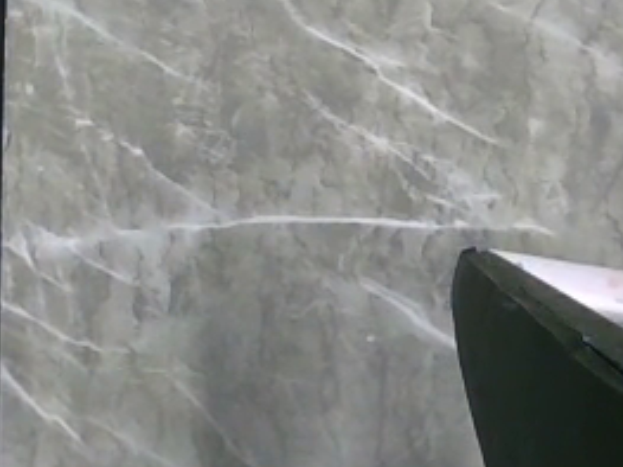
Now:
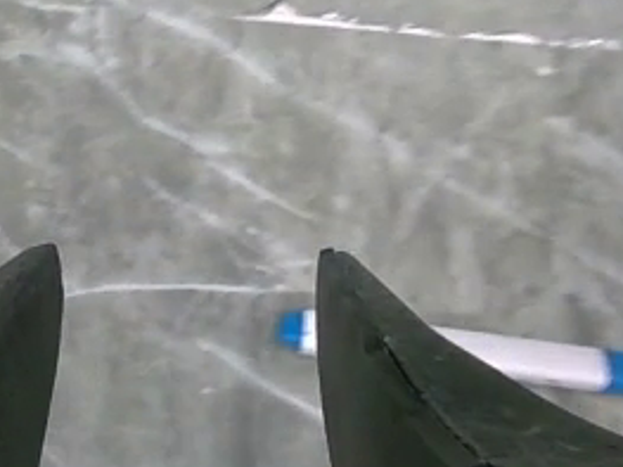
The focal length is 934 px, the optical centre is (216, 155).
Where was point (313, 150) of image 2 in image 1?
[504, 64]
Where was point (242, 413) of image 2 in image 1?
[411, 365]
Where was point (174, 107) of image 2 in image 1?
[341, 14]
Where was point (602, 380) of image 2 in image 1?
out of view
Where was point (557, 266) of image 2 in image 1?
out of view
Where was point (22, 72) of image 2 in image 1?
out of view
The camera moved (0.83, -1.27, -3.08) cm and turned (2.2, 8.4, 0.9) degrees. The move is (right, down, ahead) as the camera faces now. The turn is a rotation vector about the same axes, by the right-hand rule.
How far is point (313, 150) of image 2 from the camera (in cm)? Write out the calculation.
Same point in image 1: (504, 64)
Lens distortion: small
With the camera's turn undone = (504, 64) rotated by (-2.2, -8.4, -0.9) degrees = (358, 99)
Shift in y = 99 - 150 = -51 px
Pixels from centre = 99 - 155 = -56 px
Depth = (focal length * move down - pixels from centre * move ahead) / shift = (934 * (-1.27) - (-56) * (-3.08)) / (-51) = (-1186.18 - 172.48) / (-51) = -1358.66 / (-51) = 26.6 cm
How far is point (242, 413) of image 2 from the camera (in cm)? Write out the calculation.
Same point in image 1: (411, 365)
Lens distortion: small
With the camera's turn undone = (411, 365) rotated by (-2.2, -8.4, -0.9) degrees = (276, 397)
Shift in x = 276 - 242 = 34 px
Pixels from centre = 276 - 216 = 60 px
Depth = (focal length * move right - pixels from centre * move ahead) / shift = (934 * 0.83 - 60 * (-3.08)) / 34 = (775.22 - (-184.8)) / 34 = 960.02 / 34 = 28.2 cm
